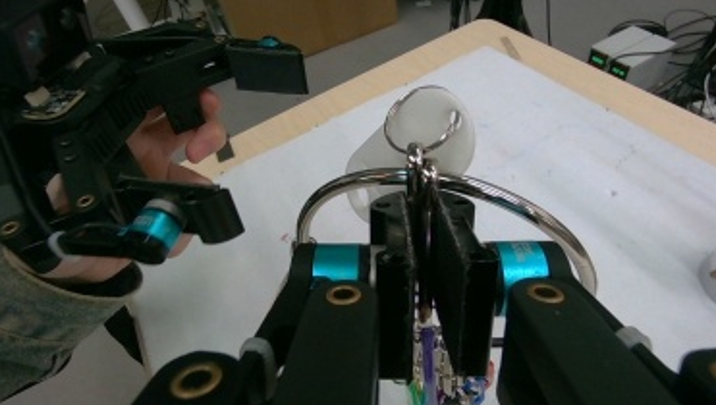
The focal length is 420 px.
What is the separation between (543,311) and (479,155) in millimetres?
386

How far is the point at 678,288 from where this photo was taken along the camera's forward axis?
303 millimetres

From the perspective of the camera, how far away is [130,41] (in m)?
0.204

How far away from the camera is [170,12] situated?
1957 millimetres

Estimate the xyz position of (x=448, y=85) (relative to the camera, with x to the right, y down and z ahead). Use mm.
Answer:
(113, -144, 518)

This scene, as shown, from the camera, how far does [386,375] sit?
81 mm

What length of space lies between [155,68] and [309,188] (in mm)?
252

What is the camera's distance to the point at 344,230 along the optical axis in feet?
1.297

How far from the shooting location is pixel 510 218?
1.215 ft

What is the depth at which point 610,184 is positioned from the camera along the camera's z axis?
1.237 ft

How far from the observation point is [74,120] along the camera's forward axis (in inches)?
6.59

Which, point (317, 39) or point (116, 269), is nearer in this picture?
point (116, 269)

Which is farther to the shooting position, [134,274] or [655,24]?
[655,24]

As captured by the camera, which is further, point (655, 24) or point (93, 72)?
point (655, 24)

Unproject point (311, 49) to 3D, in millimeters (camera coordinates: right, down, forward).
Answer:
(-207, -693, 1917)

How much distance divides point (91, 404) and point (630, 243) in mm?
1218

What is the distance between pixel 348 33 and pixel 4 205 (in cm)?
196.5

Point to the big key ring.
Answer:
(448, 188)
